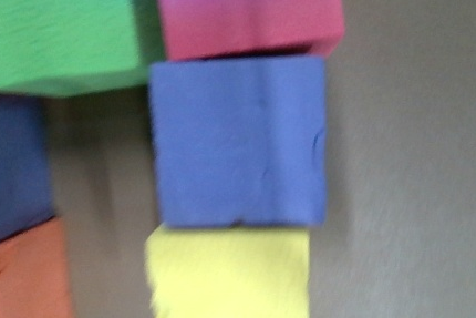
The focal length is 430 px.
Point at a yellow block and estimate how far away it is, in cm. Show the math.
Position in the image: (230, 286)
Endpoints: (154, 310), (308, 310)
Span in the image = 308 − 154 = 154 px
Real span ≈ 5.7 cm
Distance from the camera = focal length × real span / span in the image = 430 × 5.7 / 154 = 15.9 cm
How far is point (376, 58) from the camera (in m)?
0.198
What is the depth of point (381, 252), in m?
0.211
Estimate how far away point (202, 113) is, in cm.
14.7
